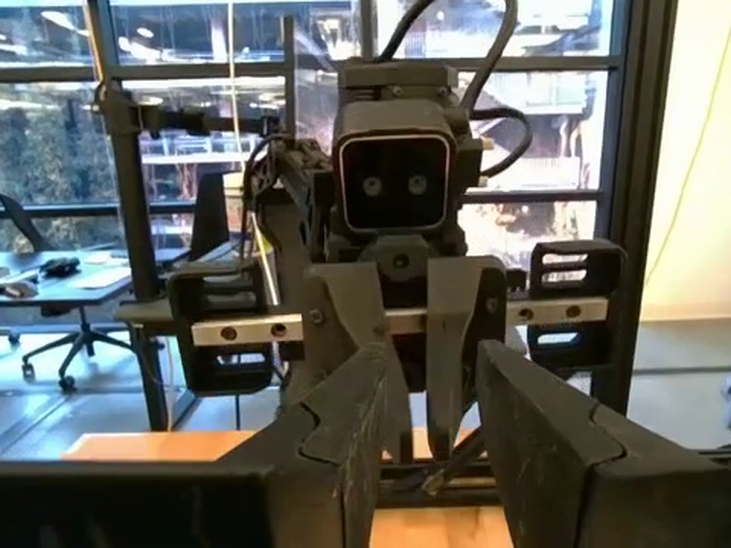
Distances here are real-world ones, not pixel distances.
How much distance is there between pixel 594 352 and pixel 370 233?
113mm

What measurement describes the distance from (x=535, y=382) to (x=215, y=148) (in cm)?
344.0

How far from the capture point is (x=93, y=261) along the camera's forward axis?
7.602 ft

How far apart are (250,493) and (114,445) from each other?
2.868 ft

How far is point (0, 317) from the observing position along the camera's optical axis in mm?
3506

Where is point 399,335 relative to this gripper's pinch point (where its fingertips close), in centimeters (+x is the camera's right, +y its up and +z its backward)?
(-0.2, -0.5, -9.3)

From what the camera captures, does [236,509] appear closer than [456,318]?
Yes

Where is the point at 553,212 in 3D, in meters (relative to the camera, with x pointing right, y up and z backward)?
(1.295, 0.423, -3.325)

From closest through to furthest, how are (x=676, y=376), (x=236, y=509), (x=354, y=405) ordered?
(x=236, y=509), (x=354, y=405), (x=676, y=376)

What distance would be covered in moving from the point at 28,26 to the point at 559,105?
336.7 cm

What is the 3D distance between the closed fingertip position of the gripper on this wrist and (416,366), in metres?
0.10

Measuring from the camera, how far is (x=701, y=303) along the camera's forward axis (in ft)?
10.13

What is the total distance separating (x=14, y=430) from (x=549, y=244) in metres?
3.03

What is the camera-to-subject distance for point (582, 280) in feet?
0.69

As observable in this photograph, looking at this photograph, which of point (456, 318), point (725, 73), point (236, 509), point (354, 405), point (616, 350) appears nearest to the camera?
point (236, 509)

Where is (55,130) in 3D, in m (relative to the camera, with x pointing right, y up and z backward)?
(-2.027, 0.944, -3.327)

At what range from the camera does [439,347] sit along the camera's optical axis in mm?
162

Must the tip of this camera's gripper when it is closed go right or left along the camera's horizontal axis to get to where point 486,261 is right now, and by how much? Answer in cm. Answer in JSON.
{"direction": "right", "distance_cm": 3.1}

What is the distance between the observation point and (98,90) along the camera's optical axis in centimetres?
91.3

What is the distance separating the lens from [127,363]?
318.6cm

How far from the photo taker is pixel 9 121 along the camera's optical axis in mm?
3328

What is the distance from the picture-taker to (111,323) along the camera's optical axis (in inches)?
130.66

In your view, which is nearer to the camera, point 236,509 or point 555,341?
point 236,509

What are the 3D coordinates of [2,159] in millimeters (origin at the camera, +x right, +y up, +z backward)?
(-2419, 767, -3400)

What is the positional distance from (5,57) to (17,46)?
11.1cm

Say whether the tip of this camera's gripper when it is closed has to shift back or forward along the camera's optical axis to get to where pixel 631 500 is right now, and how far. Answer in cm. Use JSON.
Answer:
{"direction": "back", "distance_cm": 5.9}

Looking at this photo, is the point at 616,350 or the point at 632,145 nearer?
the point at 616,350
